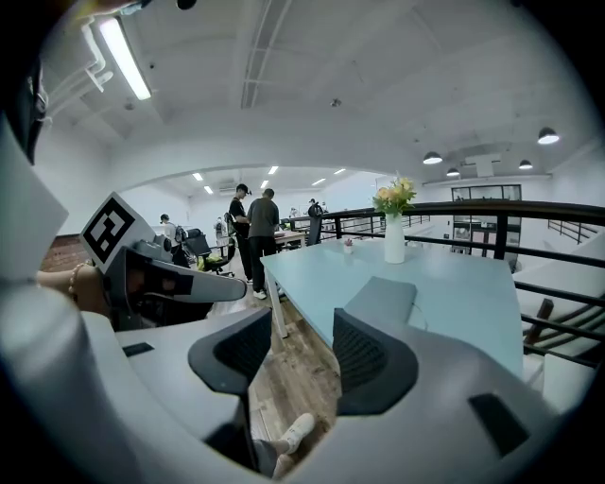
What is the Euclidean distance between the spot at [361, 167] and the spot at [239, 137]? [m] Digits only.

3.2

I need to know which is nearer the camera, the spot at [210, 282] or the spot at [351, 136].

spot at [210, 282]

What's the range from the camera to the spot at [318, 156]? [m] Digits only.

3.1

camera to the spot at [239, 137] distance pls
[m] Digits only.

2.4

